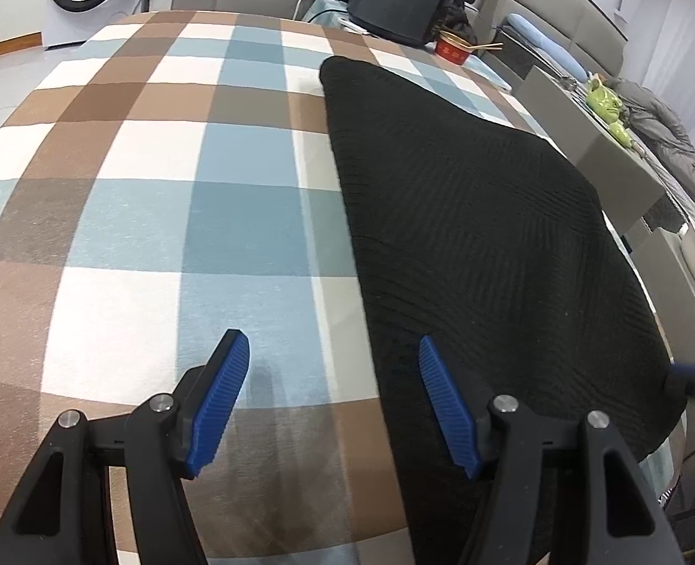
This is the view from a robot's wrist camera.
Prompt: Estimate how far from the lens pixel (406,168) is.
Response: 205 mm.

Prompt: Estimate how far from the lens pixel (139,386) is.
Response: 123 mm.

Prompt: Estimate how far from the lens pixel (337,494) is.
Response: 128 mm.

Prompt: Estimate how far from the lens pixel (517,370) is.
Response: 155 mm.

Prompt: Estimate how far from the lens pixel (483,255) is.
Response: 186 mm.

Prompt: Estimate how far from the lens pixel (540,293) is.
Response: 178 mm.

